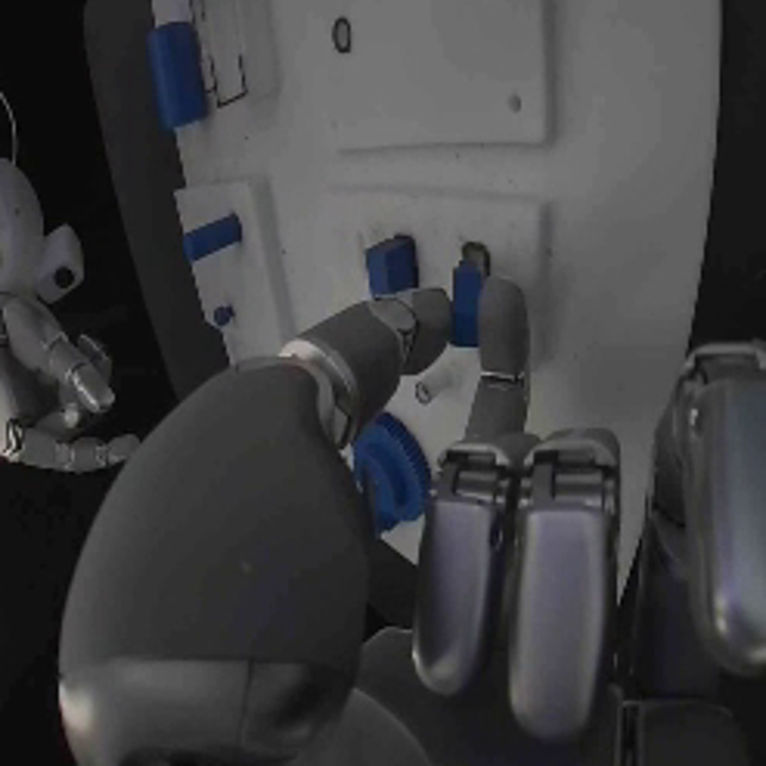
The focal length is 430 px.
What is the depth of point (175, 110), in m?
0.24
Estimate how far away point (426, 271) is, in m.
0.17
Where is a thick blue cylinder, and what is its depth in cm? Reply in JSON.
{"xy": [175, 48], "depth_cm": 22.3}
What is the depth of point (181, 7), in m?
0.23
